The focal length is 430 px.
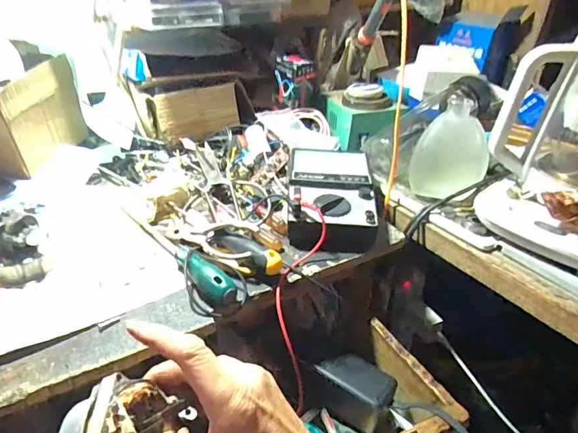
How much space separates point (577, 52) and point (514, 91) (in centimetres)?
6.5

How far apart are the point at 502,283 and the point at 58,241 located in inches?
20.80

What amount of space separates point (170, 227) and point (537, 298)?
1.396 ft

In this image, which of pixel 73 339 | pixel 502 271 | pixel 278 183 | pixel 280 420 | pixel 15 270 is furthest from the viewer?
pixel 278 183

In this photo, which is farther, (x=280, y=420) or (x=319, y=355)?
(x=319, y=355)

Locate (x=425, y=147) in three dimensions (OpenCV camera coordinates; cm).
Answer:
(17.3, -8.9, 56.5)

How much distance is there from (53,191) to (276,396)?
0.48 m

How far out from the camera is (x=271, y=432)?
269 millimetres

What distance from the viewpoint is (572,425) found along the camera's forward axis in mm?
665

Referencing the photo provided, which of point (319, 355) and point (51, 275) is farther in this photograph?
point (319, 355)

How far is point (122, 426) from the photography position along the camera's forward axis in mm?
268

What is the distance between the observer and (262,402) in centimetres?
27.5

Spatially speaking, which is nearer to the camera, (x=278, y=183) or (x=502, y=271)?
(x=502, y=271)

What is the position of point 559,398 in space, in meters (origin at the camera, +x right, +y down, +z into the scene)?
(0.403, 0.274, 0.685)

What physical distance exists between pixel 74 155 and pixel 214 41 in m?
0.33

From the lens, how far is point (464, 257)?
0.53 m

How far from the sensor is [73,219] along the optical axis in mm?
557

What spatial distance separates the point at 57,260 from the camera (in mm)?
489

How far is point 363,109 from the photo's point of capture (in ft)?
2.24

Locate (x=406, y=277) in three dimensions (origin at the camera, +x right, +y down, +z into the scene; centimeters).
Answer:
(16.6, 8.7, 62.9)

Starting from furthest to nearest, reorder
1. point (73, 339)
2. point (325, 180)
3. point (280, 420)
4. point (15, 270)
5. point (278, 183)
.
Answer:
1. point (278, 183)
2. point (325, 180)
3. point (15, 270)
4. point (73, 339)
5. point (280, 420)

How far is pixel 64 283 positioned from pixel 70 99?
1.144 feet

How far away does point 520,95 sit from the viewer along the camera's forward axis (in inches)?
20.07
